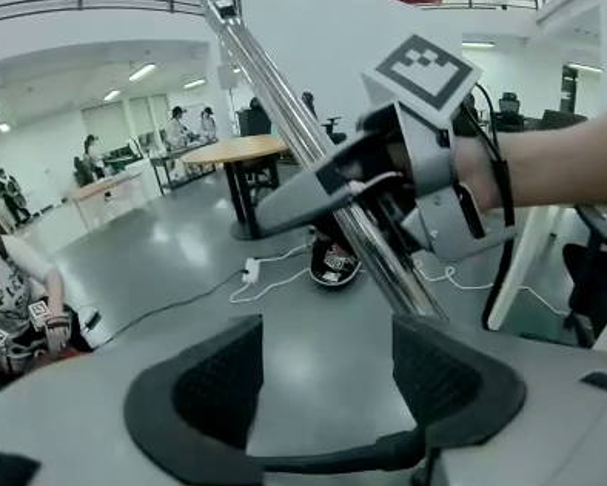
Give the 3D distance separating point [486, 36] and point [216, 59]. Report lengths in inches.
Estimated: 232.0 in.
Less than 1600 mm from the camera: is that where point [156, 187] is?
no
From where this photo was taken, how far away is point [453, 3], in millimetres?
Estimated at 2697 mm.
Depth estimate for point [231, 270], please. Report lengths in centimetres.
172.5 cm or so.
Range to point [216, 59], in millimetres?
I'd estimate 3499 mm.
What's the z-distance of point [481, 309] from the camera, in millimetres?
It's 1085 mm away.
